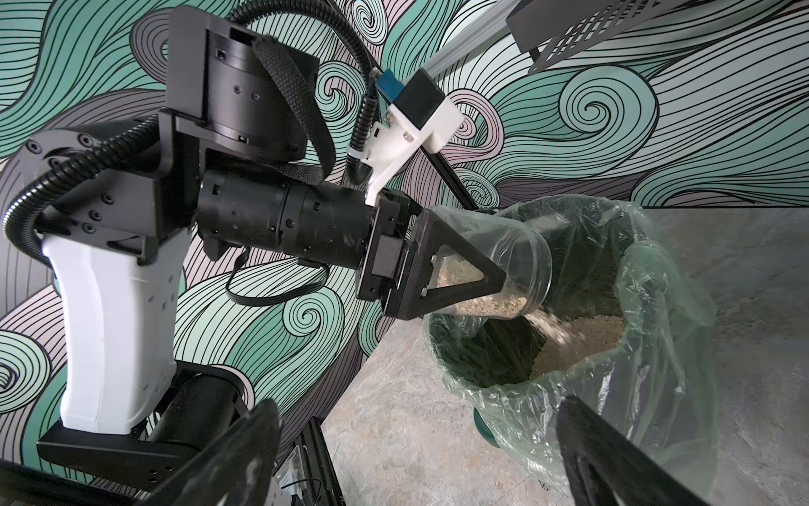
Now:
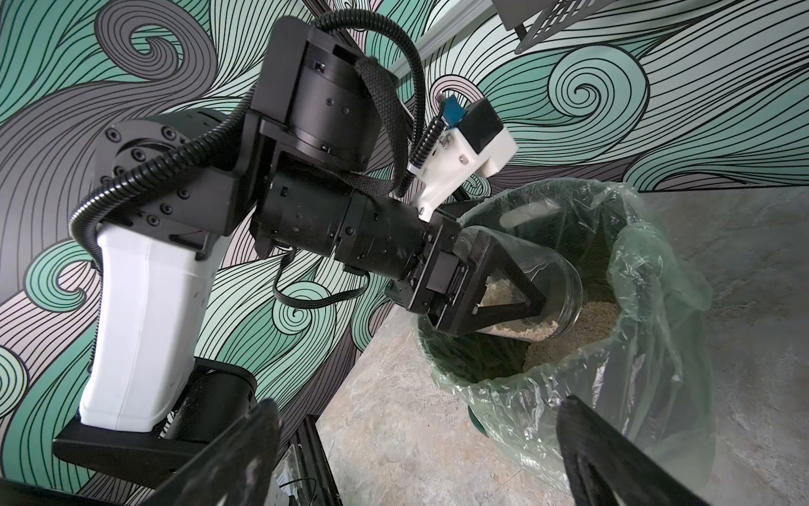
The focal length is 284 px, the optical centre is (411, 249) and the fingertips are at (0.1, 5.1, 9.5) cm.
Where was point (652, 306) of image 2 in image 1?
[656, 320]
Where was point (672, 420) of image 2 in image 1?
[675, 430]
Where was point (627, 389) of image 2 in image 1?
[631, 398]
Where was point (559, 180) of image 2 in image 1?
[569, 196]
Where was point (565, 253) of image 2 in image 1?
[574, 265]
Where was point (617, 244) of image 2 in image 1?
[624, 260]
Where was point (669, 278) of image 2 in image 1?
[674, 294]
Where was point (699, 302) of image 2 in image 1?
[703, 318]
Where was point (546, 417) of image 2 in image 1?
[554, 422]
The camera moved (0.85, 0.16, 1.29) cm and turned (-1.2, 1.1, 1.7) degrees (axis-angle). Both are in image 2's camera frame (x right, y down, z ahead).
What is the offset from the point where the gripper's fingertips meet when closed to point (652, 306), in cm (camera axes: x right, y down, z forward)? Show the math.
Match in image 1: (656, 320)
Lens distortion: small
Without the rotation = (656, 320) rotated by (1.2, -1.1, -1.7) degrees = (647, 306)
Parallax in x = 647 − 652 = -5 px, too small to triangulate
Depth by eye ≈ 16.1 cm
Right of the camera ≈ 13.6 cm
Down from the camera ≈ 3.0 cm
From the fingertips = (right, down, depth) − fingertips = (13.6, 3.0, 16.1) − (0.1, 5.1, 9.5) = (13.5, -2.1, 6.6) cm
Would closing now pinch that exact spot? no
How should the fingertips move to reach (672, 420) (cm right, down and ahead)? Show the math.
Match in image 1: (675, 430)
Lens distortion: small
Without the rotation = (675, 430) rotated by (1.2, -1.1, -1.7) degrees = (667, 411)
Parallax in y = 411 − 420 = -9 px, too small to triangulate
Depth by eye ≈ 16.0 cm
Right of the camera ≈ 14.7 cm
Down from the camera ≈ 9.0 cm
From the fingertips = (right, down, depth) − fingertips = (14.7, 9.0, 16.0) − (0.1, 5.1, 9.5) = (14.6, 3.9, 6.5) cm
Would closing now pinch that exact spot? no
